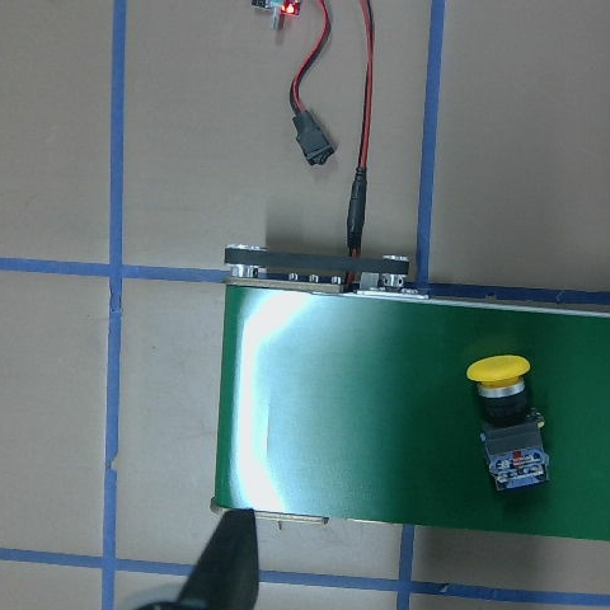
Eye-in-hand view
- Is the yellow-capped button leftward or rightward of the gripper?
= right
- How far ahead of the fingertips is the yellow-capped button, measured along the gripper's pointing direction? [mm] Number only.
= 206
